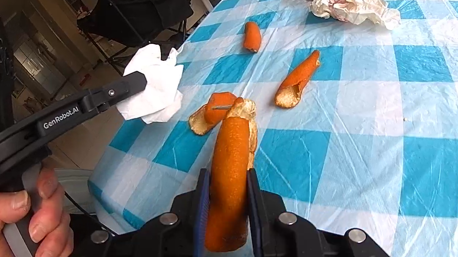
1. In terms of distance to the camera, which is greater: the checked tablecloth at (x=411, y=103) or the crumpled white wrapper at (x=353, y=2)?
crumpled white wrapper
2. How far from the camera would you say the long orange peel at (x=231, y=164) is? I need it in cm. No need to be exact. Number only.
12
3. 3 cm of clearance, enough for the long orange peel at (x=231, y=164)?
yes
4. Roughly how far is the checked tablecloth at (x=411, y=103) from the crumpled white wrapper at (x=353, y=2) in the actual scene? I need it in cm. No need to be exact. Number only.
14
